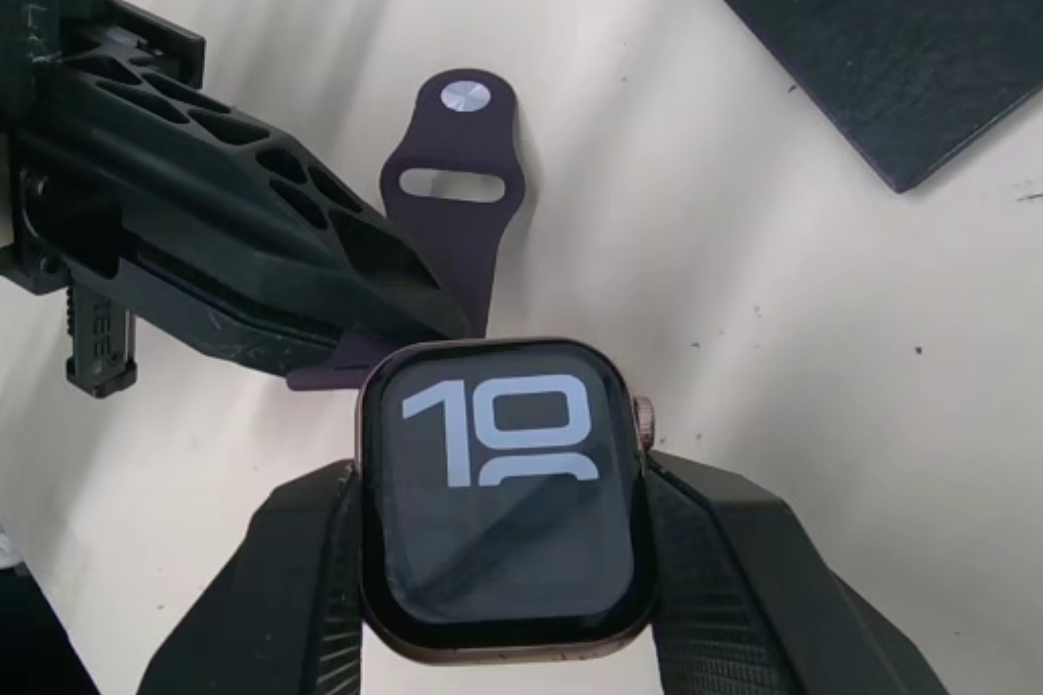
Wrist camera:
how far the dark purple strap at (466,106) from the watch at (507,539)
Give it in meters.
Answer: approximately 0.114m
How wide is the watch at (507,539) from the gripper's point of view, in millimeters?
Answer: approximately 32mm
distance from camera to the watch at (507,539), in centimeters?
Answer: approximately 8.8cm
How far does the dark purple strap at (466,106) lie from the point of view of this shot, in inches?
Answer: approximately 6.7in
